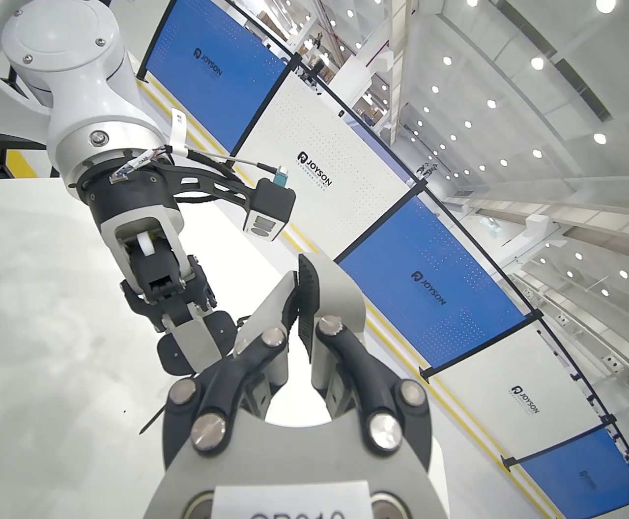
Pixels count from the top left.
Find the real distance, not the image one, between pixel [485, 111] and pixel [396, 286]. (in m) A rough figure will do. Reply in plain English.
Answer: In the real scene, pixel [485, 111] and pixel [396, 286] are separated by 4.1 m, point to point.
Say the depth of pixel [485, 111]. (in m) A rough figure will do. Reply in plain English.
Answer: From the look of it, pixel [485, 111] is 3.8 m from the camera.
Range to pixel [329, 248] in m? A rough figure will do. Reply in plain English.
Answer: In this image, the depth of pixel [329, 248] is roughly 1.6 m.
